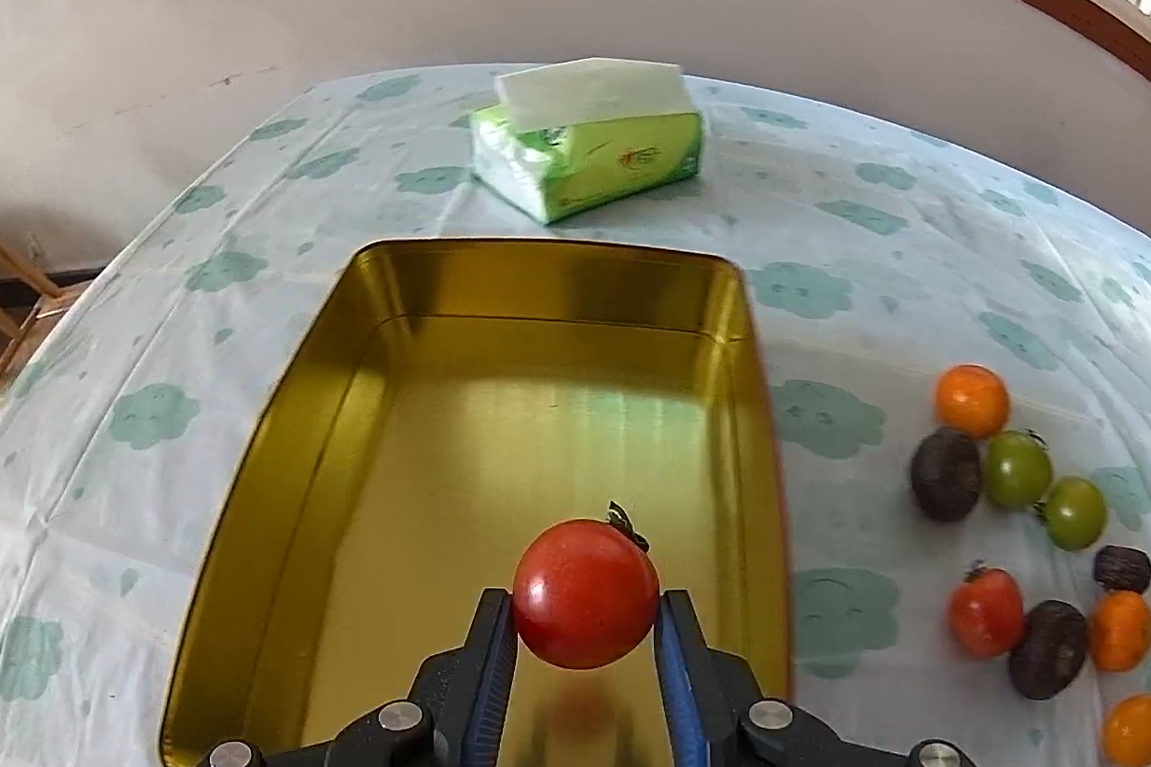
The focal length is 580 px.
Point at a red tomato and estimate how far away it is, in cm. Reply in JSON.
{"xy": [582, 585], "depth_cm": 10.9}
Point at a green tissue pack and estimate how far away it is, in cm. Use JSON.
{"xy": [577, 134], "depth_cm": 29.9}
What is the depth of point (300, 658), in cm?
18.2
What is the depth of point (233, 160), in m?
0.423
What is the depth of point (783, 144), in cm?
42.4
